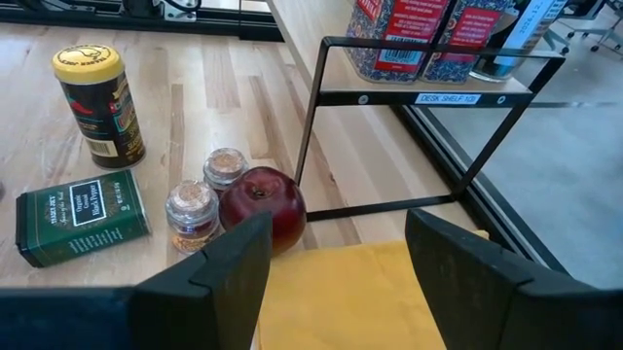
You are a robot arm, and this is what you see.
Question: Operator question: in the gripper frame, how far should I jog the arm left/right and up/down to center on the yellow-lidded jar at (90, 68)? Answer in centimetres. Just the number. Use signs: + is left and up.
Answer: (18.4, 4.6)

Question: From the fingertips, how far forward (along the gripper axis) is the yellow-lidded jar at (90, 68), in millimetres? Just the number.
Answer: 162

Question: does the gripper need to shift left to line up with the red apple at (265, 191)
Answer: Yep.

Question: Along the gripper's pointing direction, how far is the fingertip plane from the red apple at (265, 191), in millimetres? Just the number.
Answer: 121

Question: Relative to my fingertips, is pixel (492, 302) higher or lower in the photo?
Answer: Lower.

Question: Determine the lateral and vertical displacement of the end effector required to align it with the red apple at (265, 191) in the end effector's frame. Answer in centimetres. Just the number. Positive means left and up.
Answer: (4.5, -4.0)

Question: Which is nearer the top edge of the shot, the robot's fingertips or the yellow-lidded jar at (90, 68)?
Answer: The yellow-lidded jar at (90, 68).

